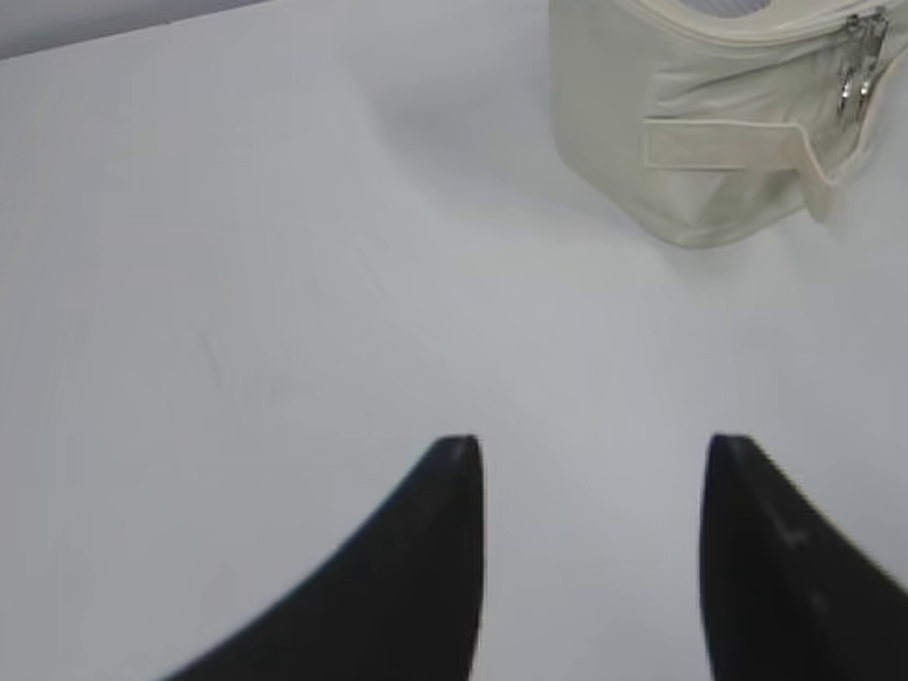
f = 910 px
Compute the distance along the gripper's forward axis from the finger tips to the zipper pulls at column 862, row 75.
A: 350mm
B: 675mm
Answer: A
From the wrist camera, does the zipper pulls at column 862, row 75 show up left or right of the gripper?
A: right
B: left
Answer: A
